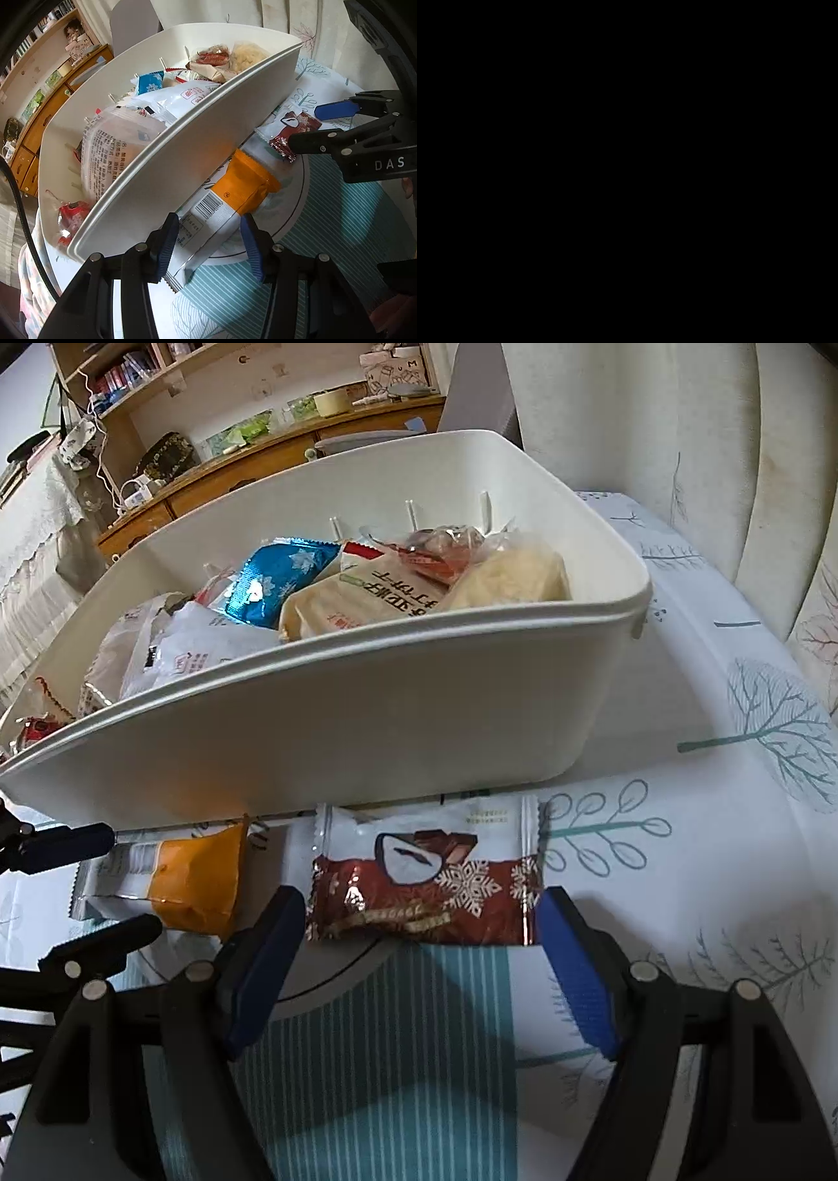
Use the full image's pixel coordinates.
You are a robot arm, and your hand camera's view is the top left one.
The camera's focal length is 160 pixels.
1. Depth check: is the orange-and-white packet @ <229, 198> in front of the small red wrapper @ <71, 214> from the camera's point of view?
Nope
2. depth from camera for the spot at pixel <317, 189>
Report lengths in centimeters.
About 13.1 centimeters
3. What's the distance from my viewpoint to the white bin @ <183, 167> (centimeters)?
About 9.9 centimeters
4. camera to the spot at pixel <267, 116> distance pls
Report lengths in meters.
About 0.166 meters
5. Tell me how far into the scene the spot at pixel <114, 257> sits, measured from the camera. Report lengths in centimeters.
About 7.1 centimeters
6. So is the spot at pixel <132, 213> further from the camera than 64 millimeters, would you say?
Yep
